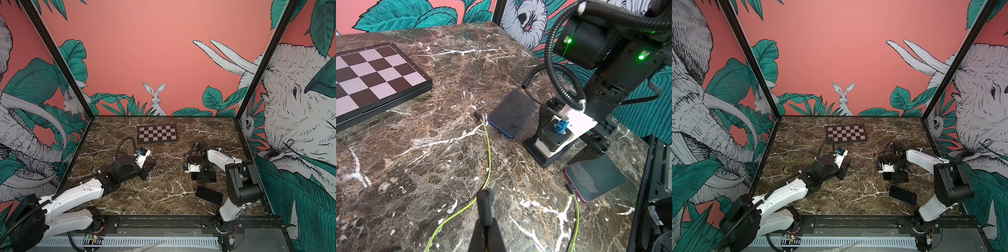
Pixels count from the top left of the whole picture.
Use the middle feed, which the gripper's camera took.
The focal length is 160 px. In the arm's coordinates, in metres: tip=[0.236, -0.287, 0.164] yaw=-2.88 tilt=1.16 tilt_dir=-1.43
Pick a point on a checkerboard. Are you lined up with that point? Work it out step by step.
Checkerboard: at (338, 85)
Going straight down, the gripper lands at: (454, 251)
Gap right in the image ≈ -0.223 m
Gap up in the image ≈ 0.206 m
Image right, in the arm's axes = (cos(yaw), sin(yaw)) = (cos(-2.88), sin(-2.88)) = (-0.966, -0.259)
Image up, in the arm's axes = (-sin(yaw), cos(yaw)) = (0.259, -0.966)
Move = gap right × image right + gap up × image up = -0.223 × (-0.966, -0.259) + 0.206 × (0.259, -0.966) = (0.269, -0.141) m
Target = tip + move = (0.236, -0.287) + (0.269, -0.141) = (0.505, -0.428) m
Distance to move = √(0.269² + (-0.141)²) = 0.304 m
Lined up (within 0.02 m)? 0.304 ≥ 0.02, so no
